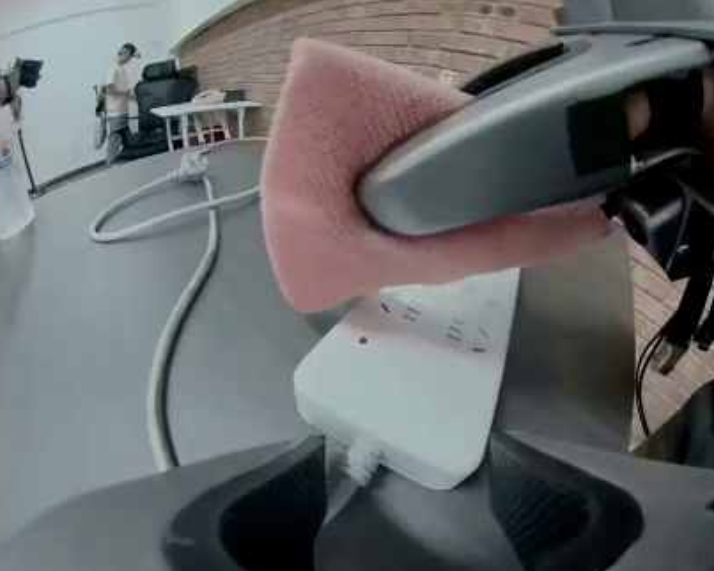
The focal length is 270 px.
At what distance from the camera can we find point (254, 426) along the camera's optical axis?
0.117 meters

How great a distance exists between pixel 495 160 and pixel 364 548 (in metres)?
0.148

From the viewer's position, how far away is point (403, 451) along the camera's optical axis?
0.089 meters

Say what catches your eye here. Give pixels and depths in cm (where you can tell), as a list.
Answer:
- pink knitted cloth [314,185]: 10.3 cm
- pale grey cable [163,364]
- white rectangular plastic power strip [415,371]: 11.2 cm

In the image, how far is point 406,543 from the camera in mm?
78

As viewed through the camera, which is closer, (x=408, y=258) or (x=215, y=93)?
(x=408, y=258)

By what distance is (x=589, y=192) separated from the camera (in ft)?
0.223

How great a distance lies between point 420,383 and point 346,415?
0.034 m

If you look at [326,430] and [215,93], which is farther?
[215,93]

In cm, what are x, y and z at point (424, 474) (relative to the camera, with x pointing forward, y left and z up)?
(9.1, -2.5, -7.7)

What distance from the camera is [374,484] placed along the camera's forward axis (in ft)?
0.320

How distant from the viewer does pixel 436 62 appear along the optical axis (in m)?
0.719

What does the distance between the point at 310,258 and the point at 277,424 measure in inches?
3.14

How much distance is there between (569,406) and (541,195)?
5.22 inches

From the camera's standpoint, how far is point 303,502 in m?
0.055

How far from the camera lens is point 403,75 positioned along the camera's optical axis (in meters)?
0.084

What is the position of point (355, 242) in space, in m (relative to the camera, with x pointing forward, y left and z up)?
(0.111, 0.001, 0.018)

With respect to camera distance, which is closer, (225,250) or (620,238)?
(225,250)
